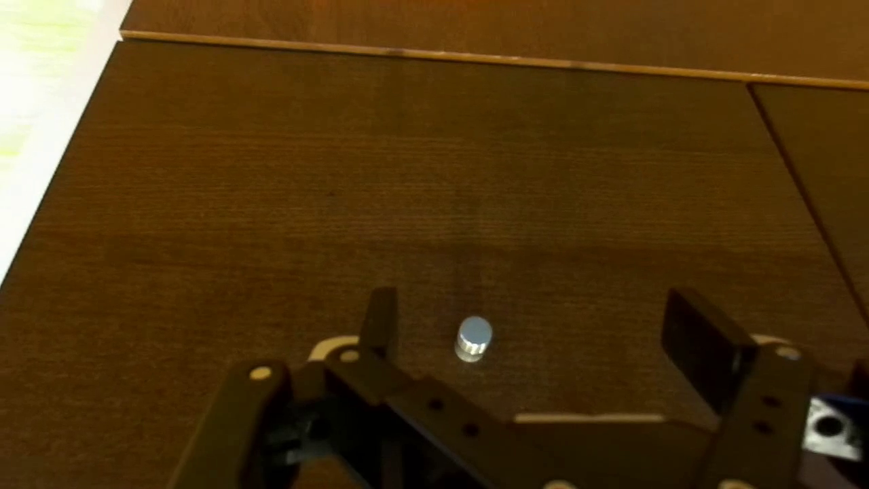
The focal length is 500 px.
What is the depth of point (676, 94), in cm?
28.2
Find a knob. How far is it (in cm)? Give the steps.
Position in the image: (474, 335)
Endpoints: (465, 362), (481, 316)
Span in the image = √((481 - 465)² + (362 - 316)²) = 49 px
Real span ≈ 1.9 cm
Distance = focal length × real span / span in the image = 500 × 1.9 / 49 = 19.4 cm
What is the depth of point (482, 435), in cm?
8.3
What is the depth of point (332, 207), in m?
0.224
